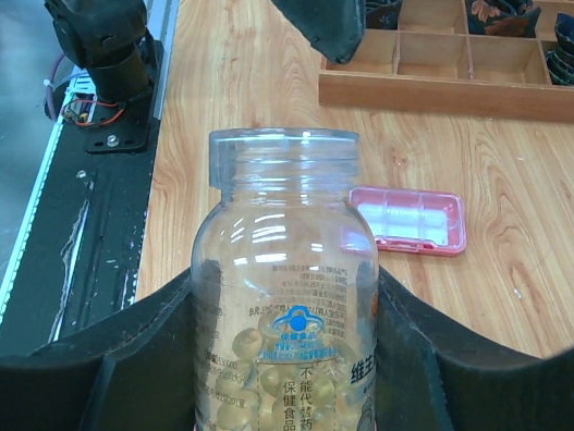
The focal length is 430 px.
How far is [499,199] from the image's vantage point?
431mm

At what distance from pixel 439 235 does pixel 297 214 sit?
33.9 cm

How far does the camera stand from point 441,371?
6.2cm

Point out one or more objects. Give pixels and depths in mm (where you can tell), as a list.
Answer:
- clear pill bottle (283, 285)
- pink container (408, 220): 413 mm

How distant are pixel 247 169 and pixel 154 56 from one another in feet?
1.77

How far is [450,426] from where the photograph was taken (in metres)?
0.06

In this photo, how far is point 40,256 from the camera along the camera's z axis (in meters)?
0.43

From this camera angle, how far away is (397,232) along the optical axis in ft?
1.33

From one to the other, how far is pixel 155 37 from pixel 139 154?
0.725ft

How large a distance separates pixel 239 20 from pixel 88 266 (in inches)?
16.37

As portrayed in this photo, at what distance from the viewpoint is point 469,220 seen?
16.51 inches

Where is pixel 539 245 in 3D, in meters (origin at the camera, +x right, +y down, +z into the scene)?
(0.247, 0.029, 0.399)

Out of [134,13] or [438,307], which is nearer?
[438,307]

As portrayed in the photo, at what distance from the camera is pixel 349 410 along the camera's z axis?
0.10 m

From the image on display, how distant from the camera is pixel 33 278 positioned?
1.354ft

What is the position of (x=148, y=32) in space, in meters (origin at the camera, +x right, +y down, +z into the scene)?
(-0.184, -0.245, 0.572)

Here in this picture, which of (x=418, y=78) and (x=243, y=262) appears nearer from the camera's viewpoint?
(x=243, y=262)

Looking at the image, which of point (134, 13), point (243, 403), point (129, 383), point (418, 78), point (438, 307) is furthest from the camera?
point (418, 78)
